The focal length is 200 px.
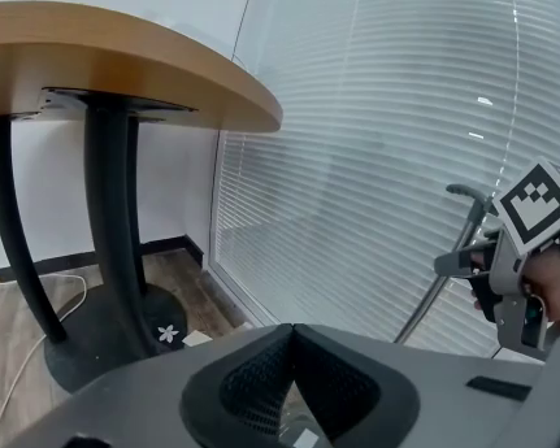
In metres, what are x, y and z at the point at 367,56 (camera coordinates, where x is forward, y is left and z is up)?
(0.338, -0.187, 0.380)

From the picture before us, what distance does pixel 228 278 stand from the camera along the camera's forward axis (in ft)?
2.866

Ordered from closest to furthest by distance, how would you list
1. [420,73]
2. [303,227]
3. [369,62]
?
[420,73] < [369,62] < [303,227]

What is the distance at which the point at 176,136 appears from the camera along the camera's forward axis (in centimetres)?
84.7

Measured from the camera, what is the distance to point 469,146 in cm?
23.9

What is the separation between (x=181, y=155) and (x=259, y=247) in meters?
0.627

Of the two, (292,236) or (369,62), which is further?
(292,236)

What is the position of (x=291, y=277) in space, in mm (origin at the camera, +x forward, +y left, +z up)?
(599, -36, -167)

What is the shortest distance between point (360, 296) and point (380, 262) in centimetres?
10.3

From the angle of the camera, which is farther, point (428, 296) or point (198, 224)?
point (198, 224)

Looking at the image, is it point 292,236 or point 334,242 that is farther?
point 292,236

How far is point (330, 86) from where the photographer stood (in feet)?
1.366

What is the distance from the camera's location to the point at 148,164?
81.6 centimetres

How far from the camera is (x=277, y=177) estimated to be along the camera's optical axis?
1.907ft

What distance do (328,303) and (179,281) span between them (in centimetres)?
69.6

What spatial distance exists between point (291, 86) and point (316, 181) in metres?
0.294

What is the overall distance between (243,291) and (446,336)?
717 millimetres

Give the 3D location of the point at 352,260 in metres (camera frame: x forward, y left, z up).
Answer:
(0.439, -0.172, -0.086)

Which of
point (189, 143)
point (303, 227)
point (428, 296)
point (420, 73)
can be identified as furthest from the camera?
point (189, 143)

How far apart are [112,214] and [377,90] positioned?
1.819ft

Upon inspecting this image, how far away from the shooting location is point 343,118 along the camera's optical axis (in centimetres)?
40.8

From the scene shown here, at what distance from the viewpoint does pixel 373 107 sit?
1.166 feet

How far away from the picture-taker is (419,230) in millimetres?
326
